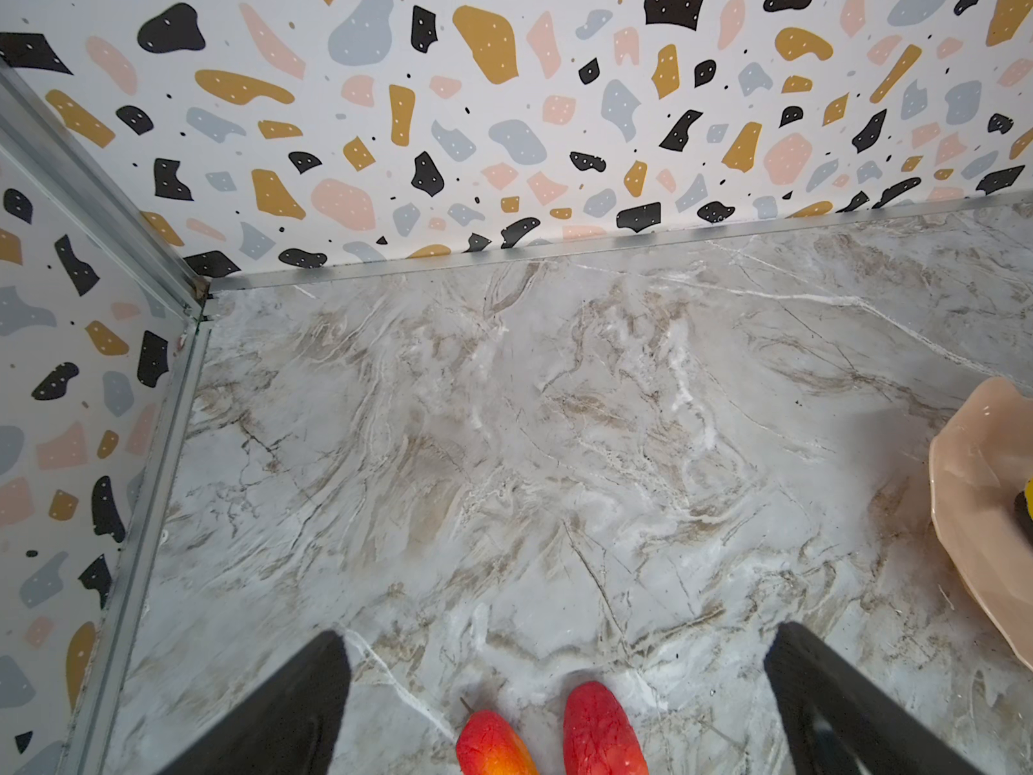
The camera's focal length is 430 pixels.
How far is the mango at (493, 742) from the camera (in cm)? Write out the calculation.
Physical span: about 4.1 cm
Edges: (457, 742), (523, 742)
Span in the image = 523 - 457 = 66 px
Distance = focal length * physical span / span in the image = 430 * 4.1 / 66 = 26.7 cm
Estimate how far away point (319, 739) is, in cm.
8.1
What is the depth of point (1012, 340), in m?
0.460
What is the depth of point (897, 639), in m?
0.326
